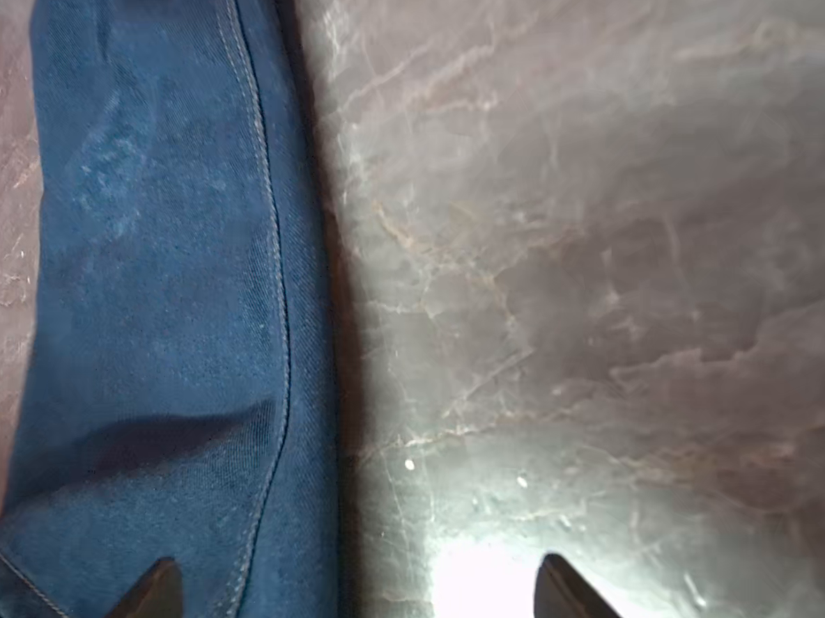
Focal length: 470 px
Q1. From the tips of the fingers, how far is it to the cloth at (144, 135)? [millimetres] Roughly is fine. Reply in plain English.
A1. Right now, the cloth is 212 millimeters from the gripper tips.

